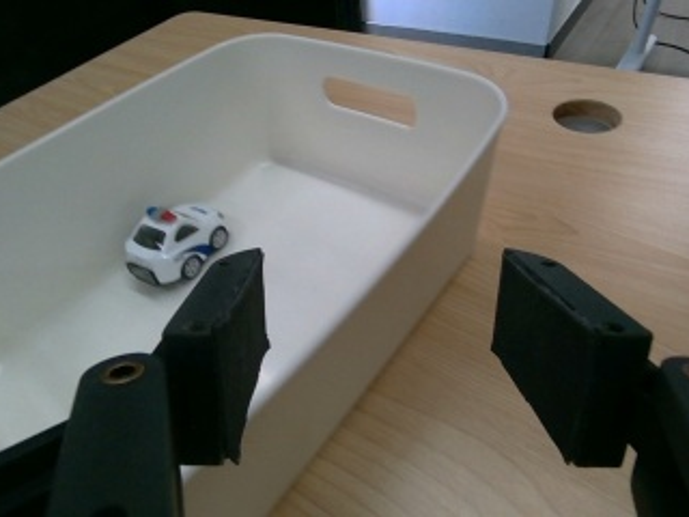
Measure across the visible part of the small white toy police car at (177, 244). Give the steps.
Real size ≈ 5.8 cm
Edge pixels: (125, 244), (225, 244)
Size in the image = 225 - 125 = 100 px
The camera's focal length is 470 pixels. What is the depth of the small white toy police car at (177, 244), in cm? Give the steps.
Depth = focal length · real size / size in the image = 470 · 5.8 / 100 = 27.3 cm
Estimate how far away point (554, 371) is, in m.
0.078
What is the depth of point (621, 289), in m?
0.250
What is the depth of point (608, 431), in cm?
7.2
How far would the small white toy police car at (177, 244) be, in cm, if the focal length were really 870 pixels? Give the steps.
Depth = focal length · real size / size in the image = 870 · 5.8 / 100 = 50.5 cm
